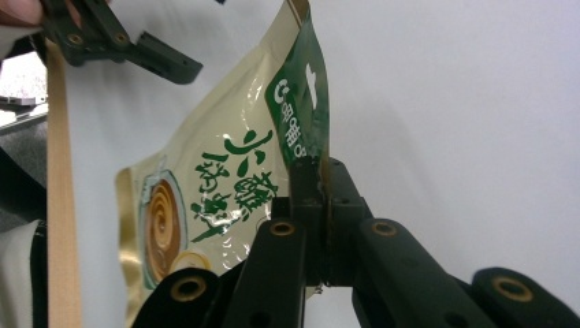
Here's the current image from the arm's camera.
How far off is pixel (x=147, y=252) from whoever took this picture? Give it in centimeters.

18 centimeters, roughly.

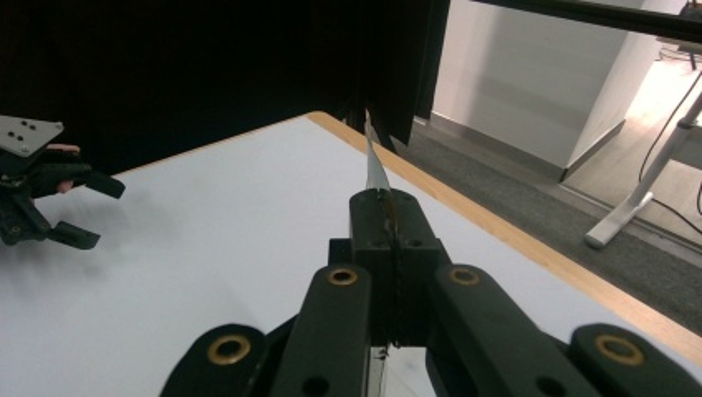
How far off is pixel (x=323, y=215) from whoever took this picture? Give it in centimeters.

48 centimeters, roughly.

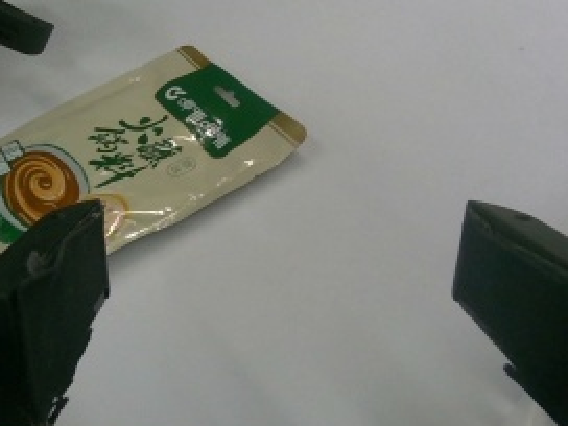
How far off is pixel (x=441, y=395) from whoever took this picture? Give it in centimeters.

20 centimeters, roughly.

